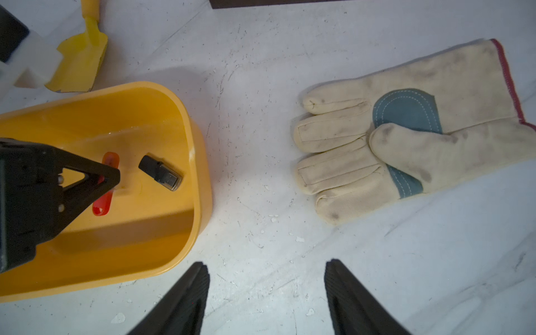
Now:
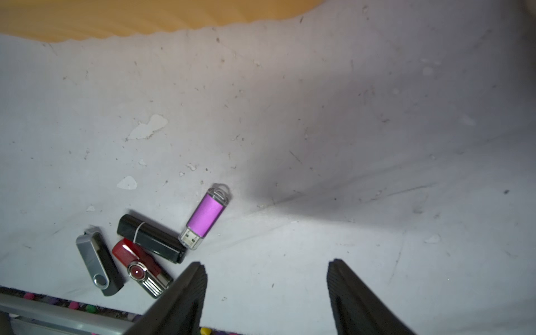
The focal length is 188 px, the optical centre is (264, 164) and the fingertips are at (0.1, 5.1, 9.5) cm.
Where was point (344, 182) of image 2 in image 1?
[251, 286]
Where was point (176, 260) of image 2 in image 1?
out of view
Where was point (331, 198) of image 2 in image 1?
[246, 299]
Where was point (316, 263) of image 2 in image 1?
out of view
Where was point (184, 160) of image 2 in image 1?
[156, 293]
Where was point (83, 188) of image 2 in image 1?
[85, 330]
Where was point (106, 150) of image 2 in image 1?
[105, 297]
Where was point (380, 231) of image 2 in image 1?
[279, 314]
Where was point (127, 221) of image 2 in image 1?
out of view
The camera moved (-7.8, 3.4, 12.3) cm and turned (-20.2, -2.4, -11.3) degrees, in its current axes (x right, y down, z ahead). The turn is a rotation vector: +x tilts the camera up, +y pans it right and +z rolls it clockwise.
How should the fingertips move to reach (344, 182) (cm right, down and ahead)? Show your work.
Match in image 1: (251, 286)
Lens distortion: small
Corrected for the turn = (251, 286) rotated by (20.2, 2.4, 11.3) degrees = (246, 203)
Disparity in x = 246 − 344 = -98 px
Pixels from centre = 246 − 264 = -18 px
Depth = (focal length × move right − pixels from centre × move ahead) ÷ disparity = (188 × (-7.8) − (-18) × 12.3) ÷ (-98) = (-1466.4 − (-221.4)) ÷ (-98) = -1245 ÷ (-98) = 12.7 cm
Right of the camera = (x − centre x) × depth ÷ focal length = (344 − 264) × 12.7 ÷ 188 = 5.4 cm
Down from the camera = (y − centre y) × depth ÷ focal length = (182 − 164) × 12.7 ÷ 188 = 1.2 cm
From the fingertips = (right, down, depth) − fingertips = (5.4, 1.2, 12.7) − (0.1, 5.1, 9.5) = (5.3, -3.9, 3.2) cm
Between the fingers? no
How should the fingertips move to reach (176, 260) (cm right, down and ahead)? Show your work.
Match in image 1: out of view, so can't triangulate
Depth ≈ 15.3 cm
Right of the camera ≈ -7.2 cm
Down from the camera ≈ 7.3 cm
From the fingertips = (right, down, depth) − fingertips = (-7.2, 7.3, 15.3) − (0.1, 5.1, 9.5) = (-7.3, 2.2, 5.8) cm
Between the fingers? no
